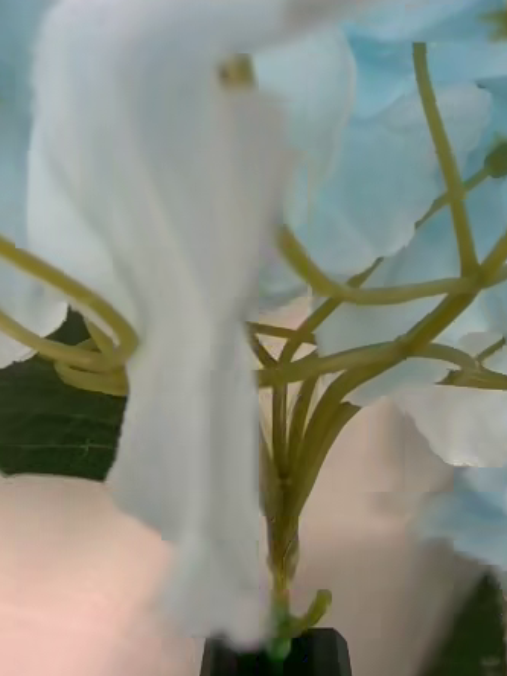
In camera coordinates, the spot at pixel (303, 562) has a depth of 0.202 m.
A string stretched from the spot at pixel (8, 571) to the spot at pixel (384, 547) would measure 0.123 m.
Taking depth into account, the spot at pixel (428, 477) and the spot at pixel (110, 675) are 0.124 m apart.
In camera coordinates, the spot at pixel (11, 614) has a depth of 0.182 m.
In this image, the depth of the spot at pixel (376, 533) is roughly 0.207 m.
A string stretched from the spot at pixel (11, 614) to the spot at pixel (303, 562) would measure 0.093 m.
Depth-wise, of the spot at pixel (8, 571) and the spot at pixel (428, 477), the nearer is the spot at pixel (8, 571).
